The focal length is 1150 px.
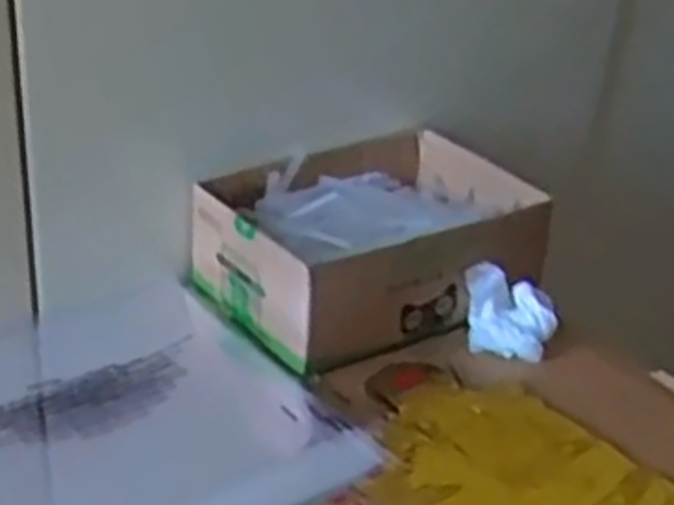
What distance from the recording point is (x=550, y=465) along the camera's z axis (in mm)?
595

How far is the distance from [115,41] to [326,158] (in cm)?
15.5

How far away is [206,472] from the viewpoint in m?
0.57

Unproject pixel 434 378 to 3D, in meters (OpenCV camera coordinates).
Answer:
(0.055, 0.071, 0.653)

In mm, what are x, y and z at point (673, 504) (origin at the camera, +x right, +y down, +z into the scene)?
(164, 124, 572)

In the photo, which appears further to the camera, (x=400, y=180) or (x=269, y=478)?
(x=400, y=180)

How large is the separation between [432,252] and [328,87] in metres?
0.18

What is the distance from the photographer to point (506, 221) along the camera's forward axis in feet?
2.29

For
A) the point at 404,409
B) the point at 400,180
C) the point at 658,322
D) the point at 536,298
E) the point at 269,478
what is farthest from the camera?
the point at 658,322

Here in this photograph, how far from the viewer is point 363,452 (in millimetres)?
585

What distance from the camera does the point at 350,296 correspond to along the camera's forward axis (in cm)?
65.5

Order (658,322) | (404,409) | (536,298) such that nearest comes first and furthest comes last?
(404,409) → (536,298) → (658,322)

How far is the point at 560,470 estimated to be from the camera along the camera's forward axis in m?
0.59

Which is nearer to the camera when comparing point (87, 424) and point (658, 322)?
point (87, 424)

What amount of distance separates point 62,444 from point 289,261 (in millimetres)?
158

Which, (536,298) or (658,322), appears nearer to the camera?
(536,298)

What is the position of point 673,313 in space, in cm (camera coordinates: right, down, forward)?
(38.7, 7.1, 136.0)

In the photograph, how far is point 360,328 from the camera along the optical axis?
0.66 meters

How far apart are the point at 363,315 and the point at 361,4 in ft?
0.81

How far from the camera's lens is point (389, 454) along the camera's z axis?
58.2 cm

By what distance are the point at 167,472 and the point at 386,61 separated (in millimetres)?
371

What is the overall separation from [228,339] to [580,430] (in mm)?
205

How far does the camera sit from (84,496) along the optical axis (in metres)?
0.54
